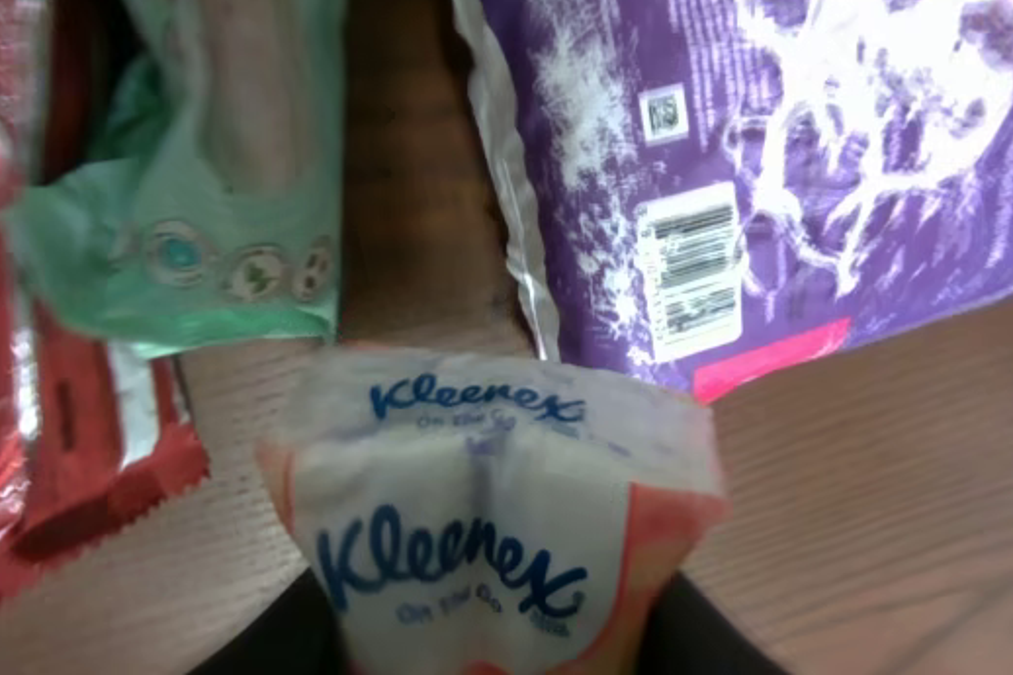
Question: If rows were numbered upward starting from the bottom edge, which of the green packet at (176, 241) or the purple package would be in a lower-numbered row?
Answer: the green packet

Question: A cursor meant for the purple package was placed on the green packet at (176, 241) by mistake. Which direction, as seen in this photo, corrects it: right or left?
Answer: right

Question: If motion from the purple package's position to the green packet at (176, 241)'s position continued one more equal step, would it end up to the right or left of the green packet at (176, 241)?
Answer: left

Question: If you scatter-plot the objects' pixel coordinates on matplotlib's default y-up axes without inverting them, which of the green packet at (176, 241) or the purple package is plotted higher?
Answer: the green packet

